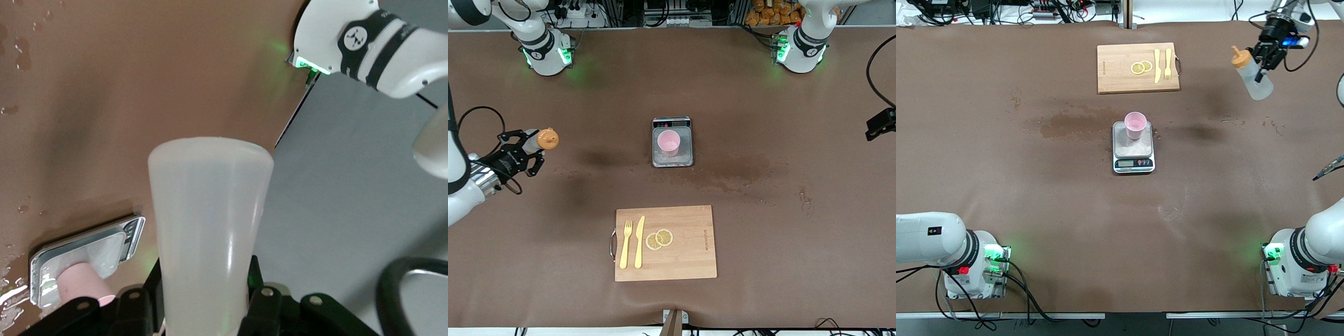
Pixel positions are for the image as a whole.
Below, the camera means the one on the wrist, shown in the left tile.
the cup at (79, 281) left-right relation to gripper: Left.
finger-to-bottle at (209, 224) gap: 5.9 centimetres.
the cup at (79, 281) camera depth: 43.4 centimetres.
Vertical direction from the gripper axis to the cup at (79, 281) in wrist view: Down.
